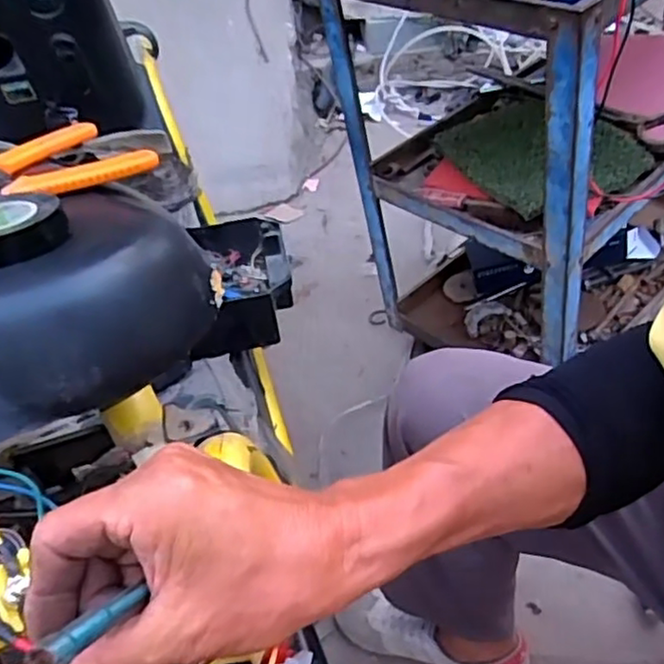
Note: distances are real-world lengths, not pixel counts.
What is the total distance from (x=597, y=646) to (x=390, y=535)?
704 millimetres

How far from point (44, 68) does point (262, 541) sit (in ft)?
2.577

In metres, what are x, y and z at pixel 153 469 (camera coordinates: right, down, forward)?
(-0.068, 0.054, 0.265)

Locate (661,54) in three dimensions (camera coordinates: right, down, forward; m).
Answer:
(0.566, -0.476, 1.069)

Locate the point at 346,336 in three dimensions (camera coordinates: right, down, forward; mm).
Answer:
(34, 11, 1343)

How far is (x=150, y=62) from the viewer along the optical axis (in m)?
1.053

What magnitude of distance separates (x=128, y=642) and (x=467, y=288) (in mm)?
1068

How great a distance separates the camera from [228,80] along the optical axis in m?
1.912

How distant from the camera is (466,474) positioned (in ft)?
1.018

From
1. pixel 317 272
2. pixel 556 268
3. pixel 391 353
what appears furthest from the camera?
pixel 317 272

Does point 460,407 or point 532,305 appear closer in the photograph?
point 460,407

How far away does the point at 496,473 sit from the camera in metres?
0.317

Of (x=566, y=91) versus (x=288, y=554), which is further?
(x=566, y=91)

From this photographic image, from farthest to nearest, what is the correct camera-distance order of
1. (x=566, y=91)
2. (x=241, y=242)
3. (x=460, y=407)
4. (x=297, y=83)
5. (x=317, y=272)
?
1. (x=297, y=83)
2. (x=317, y=272)
3. (x=241, y=242)
4. (x=566, y=91)
5. (x=460, y=407)

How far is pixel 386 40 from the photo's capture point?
2085mm

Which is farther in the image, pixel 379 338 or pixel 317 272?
pixel 317 272

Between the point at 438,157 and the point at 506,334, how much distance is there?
13.00 inches

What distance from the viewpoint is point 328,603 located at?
0.272 meters

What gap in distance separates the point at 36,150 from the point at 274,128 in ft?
4.854

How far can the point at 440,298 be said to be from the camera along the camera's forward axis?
1.242 m

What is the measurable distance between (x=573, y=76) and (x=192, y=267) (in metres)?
0.457

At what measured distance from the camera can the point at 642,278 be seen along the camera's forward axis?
1155 mm

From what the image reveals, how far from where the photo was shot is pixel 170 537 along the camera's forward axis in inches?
10.07
